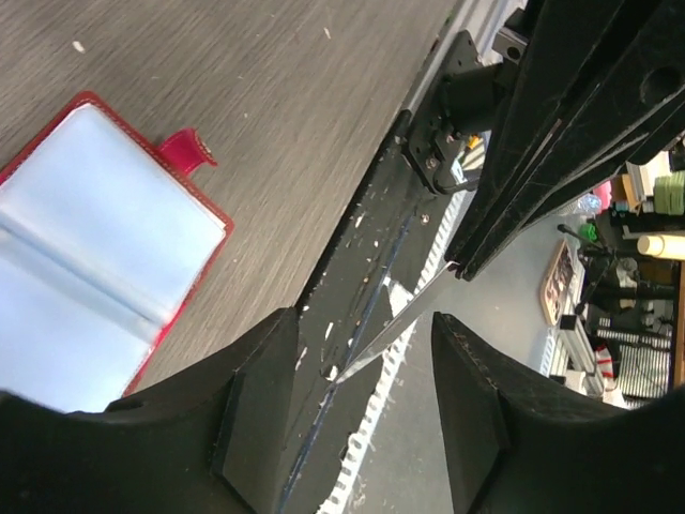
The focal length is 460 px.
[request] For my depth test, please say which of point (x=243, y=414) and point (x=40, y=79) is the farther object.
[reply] point (x=40, y=79)
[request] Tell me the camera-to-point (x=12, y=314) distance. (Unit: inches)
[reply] 7.9
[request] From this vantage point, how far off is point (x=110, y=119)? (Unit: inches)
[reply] 9.0
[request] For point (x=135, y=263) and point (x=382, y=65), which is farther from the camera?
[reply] point (x=382, y=65)
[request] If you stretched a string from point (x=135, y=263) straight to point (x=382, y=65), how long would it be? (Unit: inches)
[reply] 11.1
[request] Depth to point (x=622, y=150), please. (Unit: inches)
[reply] 6.0
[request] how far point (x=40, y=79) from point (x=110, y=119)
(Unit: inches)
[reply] 1.2
